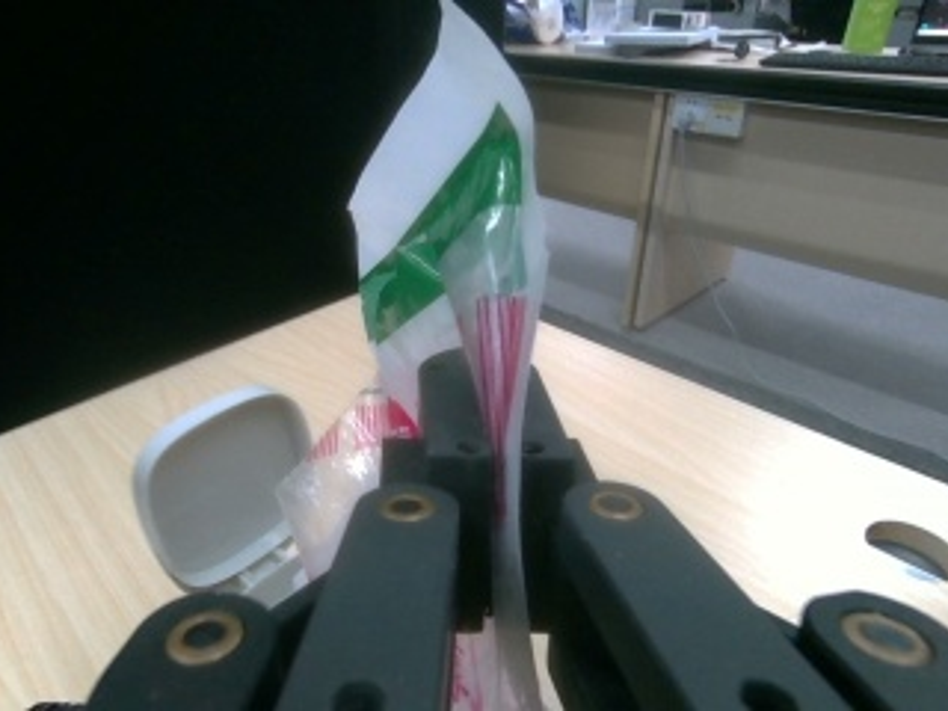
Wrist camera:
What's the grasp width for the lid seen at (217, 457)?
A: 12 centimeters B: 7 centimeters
B
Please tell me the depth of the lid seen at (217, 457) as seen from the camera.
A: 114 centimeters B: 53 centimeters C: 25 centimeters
C
